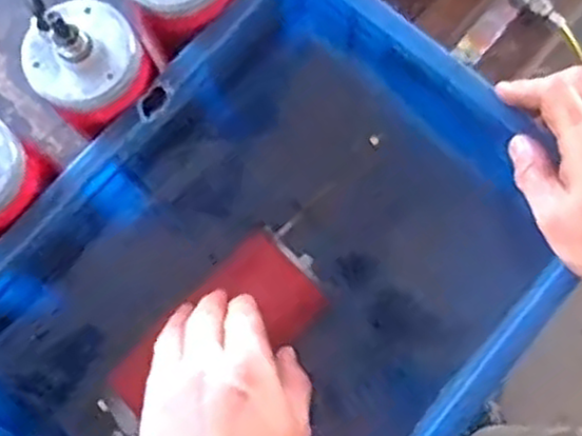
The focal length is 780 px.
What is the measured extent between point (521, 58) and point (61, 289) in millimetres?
426

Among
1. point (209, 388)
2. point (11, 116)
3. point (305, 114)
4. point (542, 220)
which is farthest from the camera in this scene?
point (11, 116)

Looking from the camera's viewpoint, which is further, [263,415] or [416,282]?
[416,282]

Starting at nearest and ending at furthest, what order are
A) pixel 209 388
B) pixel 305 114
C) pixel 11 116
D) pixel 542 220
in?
pixel 209 388
pixel 542 220
pixel 305 114
pixel 11 116

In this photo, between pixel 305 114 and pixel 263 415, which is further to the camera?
pixel 305 114

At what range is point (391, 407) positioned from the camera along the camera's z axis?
0.647 metres

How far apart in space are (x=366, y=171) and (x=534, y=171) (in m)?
0.186

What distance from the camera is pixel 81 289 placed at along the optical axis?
1.884ft

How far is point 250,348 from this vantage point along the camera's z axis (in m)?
0.429

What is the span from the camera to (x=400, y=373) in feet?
2.129

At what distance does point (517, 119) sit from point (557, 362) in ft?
3.287

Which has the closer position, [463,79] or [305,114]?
[463,79]

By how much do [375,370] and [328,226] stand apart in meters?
0.126

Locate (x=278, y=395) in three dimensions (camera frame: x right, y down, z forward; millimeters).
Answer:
(-6, 96, 426)

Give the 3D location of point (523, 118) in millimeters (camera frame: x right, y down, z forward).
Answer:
(150, -64, 494)

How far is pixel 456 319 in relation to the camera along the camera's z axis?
2.120ft

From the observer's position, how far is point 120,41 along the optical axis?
1.657ft

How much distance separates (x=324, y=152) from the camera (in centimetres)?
62.6

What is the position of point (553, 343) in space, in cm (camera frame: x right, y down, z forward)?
(47.5, 22.8, 139.1)

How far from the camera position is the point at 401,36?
52.0 cm

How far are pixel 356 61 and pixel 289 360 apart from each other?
0.805ft

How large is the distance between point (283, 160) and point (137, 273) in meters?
0.143

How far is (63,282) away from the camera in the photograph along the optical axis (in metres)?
0.567
